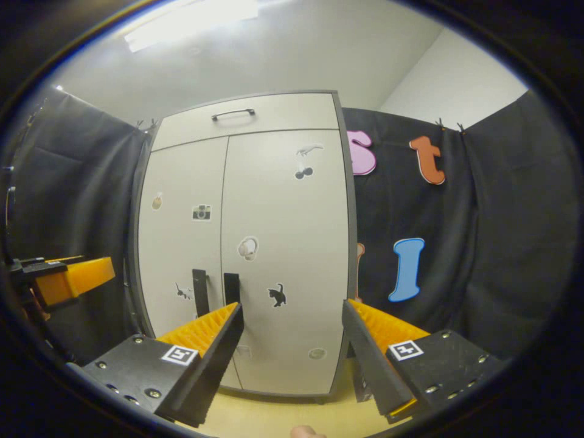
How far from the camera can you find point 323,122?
410 mm

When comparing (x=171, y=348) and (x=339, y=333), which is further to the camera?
(x=339, y=333)

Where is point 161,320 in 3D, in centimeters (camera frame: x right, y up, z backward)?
(-35.8, -31.4, -37.2)

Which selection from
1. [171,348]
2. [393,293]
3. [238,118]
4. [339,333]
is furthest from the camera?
[393,293]

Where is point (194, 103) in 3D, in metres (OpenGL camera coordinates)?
(-1.045, 1.443, -1.557)

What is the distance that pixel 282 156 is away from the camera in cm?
40.4

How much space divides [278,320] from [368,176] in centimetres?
67.0

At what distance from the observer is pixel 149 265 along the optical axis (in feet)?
1.273

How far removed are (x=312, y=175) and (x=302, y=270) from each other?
0.731 feet

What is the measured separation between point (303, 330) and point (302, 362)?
0.384 ft

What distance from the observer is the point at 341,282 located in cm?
36.9

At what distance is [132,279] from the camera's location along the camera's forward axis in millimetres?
551

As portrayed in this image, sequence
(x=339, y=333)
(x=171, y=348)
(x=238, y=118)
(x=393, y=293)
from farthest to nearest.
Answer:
(x=393, y=293)
(x=238, y=118)
(x=339, y=333)
(x=171, y=348)

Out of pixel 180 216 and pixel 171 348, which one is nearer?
pixel 171 348

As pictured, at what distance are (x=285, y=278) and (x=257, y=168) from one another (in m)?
0.269

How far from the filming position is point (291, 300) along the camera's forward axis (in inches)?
14.54

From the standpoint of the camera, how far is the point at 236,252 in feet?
1.268

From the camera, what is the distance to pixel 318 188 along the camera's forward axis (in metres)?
0.391

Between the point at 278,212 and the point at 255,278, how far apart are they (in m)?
0.163

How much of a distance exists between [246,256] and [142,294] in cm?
34.6

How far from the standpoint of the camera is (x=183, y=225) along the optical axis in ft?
1.309

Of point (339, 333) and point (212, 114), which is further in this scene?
point (212, 114)

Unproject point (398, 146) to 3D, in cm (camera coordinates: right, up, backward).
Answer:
(48.3, 37.5, -72.4)
